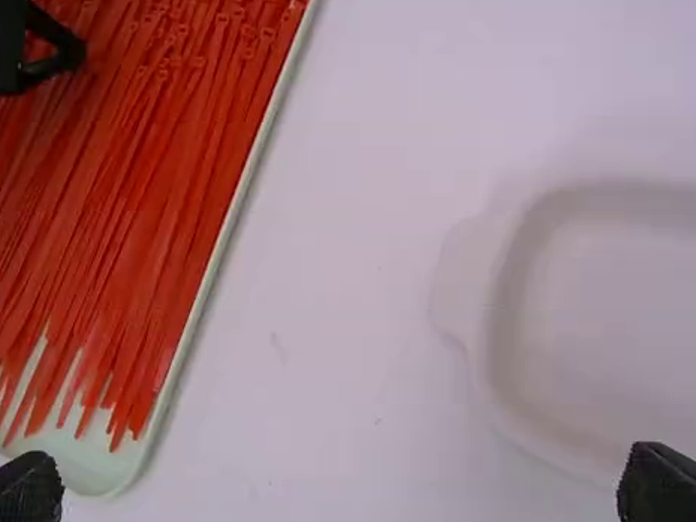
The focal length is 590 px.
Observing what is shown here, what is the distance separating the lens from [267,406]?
13.15 inches

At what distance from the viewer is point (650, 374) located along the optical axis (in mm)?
286

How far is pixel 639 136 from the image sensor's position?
32.1 cm

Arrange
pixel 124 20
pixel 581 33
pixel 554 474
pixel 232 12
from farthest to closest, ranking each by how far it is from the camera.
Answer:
1. pixel 124 20
2. pixel 232 12
3. pixel 581 33
4. pixel 554 474

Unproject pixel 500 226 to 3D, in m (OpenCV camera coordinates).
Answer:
(0.074, -0.017, 0.285)

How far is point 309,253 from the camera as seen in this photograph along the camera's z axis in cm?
35.2

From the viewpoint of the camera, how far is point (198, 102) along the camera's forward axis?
39.0 centimetres

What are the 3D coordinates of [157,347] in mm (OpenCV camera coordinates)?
(-115, 53, 353)

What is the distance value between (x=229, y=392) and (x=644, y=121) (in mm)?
278

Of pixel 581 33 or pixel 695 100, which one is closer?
pixel 695 100

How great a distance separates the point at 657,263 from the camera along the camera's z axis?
0.299 meters

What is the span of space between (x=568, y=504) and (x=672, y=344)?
0.093 metres

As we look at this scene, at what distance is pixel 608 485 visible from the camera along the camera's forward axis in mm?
247

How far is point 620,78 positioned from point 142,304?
0.311 meters

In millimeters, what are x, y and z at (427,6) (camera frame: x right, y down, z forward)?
(51, -163, 377)

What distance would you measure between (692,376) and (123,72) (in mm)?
398

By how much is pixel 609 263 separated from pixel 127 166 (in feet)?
0.995

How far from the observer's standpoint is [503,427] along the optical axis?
0.853ft

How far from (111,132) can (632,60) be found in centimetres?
33.2

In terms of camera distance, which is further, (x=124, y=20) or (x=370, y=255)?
(x=124, y=20)

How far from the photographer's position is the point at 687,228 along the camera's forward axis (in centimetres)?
29.6

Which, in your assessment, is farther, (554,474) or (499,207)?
(499,207)

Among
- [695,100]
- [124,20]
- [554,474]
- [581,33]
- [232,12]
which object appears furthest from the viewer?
[124,20]
